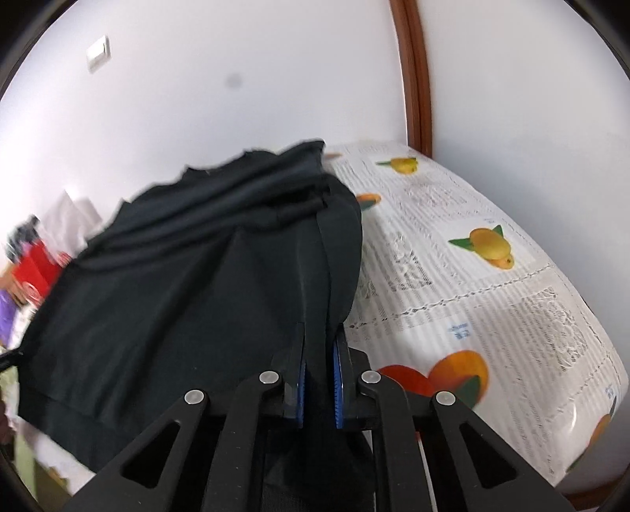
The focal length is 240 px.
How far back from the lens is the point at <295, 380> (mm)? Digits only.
78
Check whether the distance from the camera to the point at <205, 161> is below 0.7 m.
Yes.
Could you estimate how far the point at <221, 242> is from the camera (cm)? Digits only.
23.6
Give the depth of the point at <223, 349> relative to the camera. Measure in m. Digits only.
0.154
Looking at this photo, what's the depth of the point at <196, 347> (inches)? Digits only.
6.2
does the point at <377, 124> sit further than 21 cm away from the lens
Yes.
